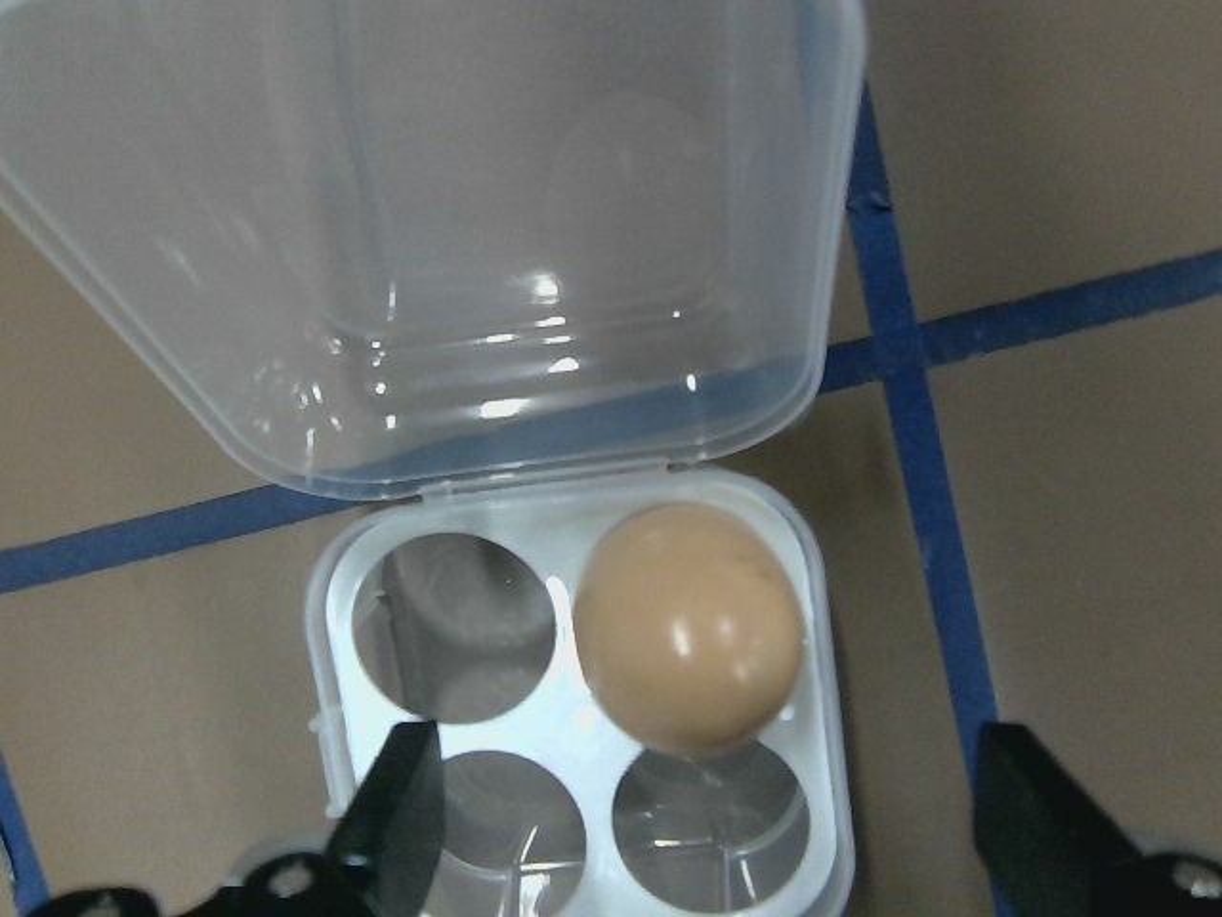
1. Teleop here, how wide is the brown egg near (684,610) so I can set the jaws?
Looks like 0.041 m.
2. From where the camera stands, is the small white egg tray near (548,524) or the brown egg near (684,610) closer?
It looks like the brown egg is nearer.
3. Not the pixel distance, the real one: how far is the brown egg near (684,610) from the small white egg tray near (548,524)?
roughly 0.039 m
